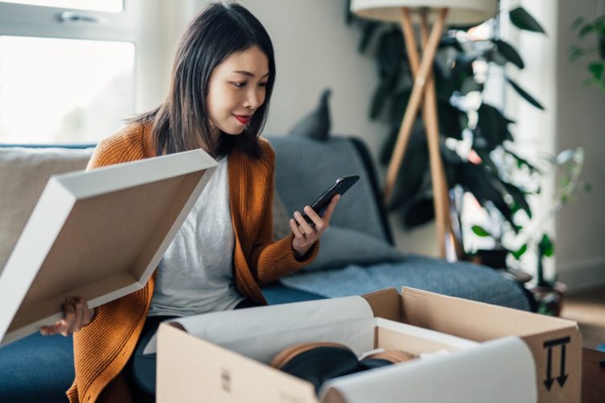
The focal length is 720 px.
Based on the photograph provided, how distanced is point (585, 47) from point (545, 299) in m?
1.57

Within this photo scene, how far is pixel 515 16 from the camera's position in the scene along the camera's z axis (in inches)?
120

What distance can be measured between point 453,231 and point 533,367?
6.93 feet

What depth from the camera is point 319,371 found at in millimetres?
849

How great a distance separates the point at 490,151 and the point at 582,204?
1.29 m

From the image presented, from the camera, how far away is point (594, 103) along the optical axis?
4.03 metres

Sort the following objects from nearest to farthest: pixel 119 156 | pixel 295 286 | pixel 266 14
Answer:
pixel 119 156 < pixel 295 286 < pixel 266 14

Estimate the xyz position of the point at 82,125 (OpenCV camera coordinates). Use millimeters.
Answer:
(-754, -262, 2473)

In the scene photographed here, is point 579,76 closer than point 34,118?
No

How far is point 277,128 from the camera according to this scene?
113 inches

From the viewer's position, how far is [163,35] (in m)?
2.60

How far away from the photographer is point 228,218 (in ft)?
4.91

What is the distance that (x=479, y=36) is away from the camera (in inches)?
155

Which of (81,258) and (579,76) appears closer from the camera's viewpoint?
(81,258)

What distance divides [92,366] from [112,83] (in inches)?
57.2

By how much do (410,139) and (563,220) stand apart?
50.4 inches

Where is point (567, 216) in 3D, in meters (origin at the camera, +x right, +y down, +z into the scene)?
(1.45, 0.08, 3.95)

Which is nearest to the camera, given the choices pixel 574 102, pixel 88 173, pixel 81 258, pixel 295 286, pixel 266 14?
pixel 88 173

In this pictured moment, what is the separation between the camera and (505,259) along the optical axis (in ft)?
10.1

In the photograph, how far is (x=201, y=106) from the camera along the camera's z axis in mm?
1453

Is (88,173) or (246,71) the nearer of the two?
(88,173)

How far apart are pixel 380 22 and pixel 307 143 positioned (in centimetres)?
86

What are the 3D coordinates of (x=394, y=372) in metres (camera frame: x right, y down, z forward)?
(0.09, 0.16, 0.67)
